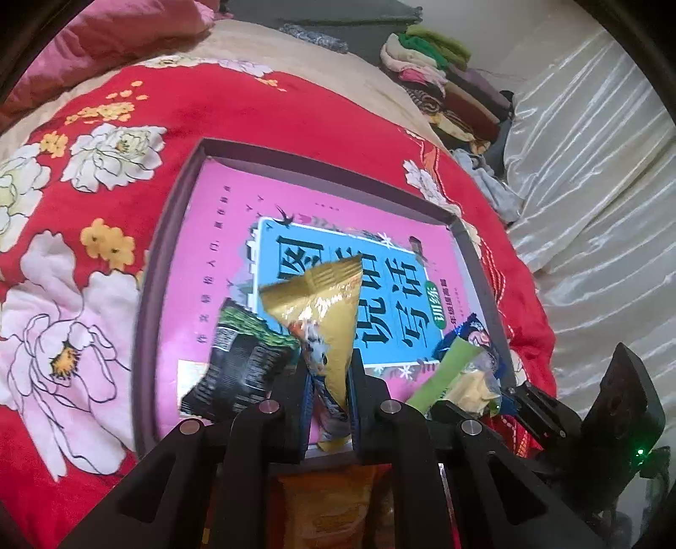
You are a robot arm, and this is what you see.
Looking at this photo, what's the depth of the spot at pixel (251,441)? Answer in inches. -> 2.4 inches.
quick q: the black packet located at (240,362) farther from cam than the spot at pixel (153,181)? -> Nope.
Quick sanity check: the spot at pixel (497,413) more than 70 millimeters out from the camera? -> Yep.
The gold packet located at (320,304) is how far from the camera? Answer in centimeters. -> 9.5 centimeters.
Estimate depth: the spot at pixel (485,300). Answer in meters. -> 0.255 meters.
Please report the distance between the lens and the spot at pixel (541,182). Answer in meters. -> 1.107 meters.
